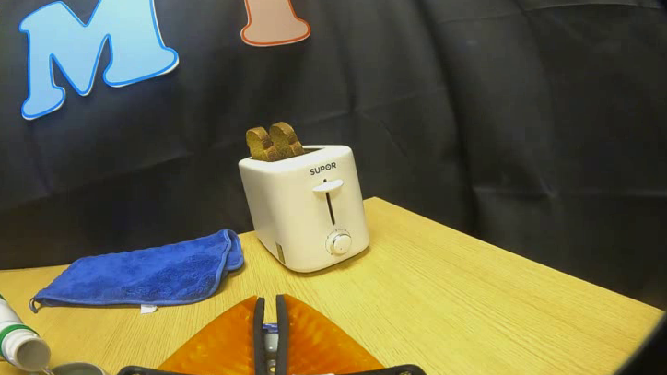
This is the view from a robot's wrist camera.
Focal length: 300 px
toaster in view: Yes.
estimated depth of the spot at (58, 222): 400mm.
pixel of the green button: Green button not visible.
